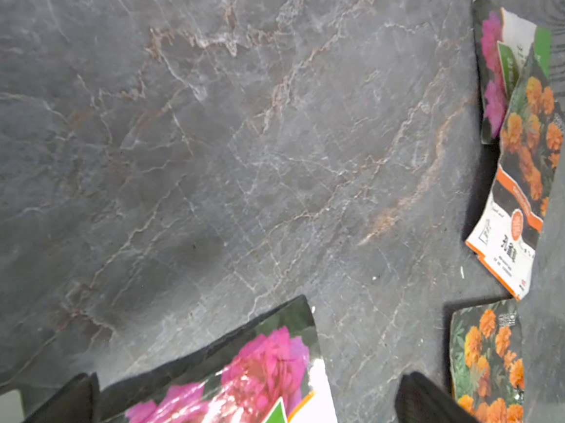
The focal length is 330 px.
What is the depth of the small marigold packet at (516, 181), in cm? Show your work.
Physical size ~ 17.7 cm
Endpoints: (494, 276), (543, 69)
Size in pixels = sqrt((543 - 494)**2 + (276 - 69)**2) = 213 px
Distance from the camera = focal length * physical size / size in pixels = 330 * 17.7 / 213 = 27.4 cm
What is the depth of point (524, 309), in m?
0.29
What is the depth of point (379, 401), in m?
0.18
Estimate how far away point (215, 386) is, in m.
0.12
